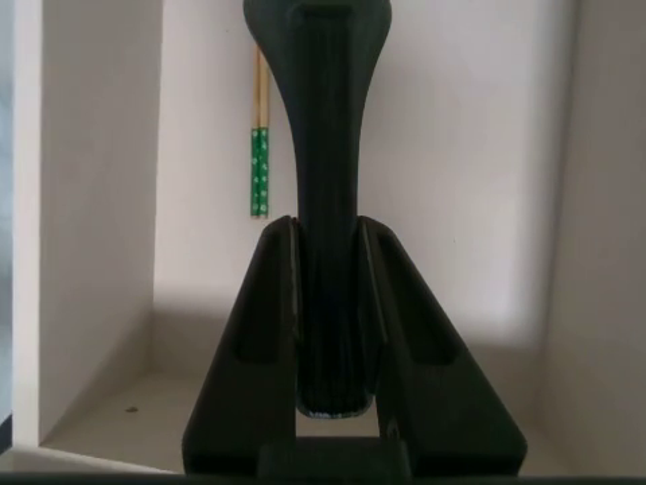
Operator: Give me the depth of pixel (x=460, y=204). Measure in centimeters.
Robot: roughly 33.4 cm
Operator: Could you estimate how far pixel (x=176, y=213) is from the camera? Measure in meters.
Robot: roughly 0.352 m
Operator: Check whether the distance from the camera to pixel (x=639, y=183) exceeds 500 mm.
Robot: nope
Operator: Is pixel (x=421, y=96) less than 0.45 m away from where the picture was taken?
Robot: yep
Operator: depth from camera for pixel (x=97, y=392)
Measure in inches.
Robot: roughly 11.2 in
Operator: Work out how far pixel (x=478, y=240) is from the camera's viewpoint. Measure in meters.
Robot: roughly 0.339 m
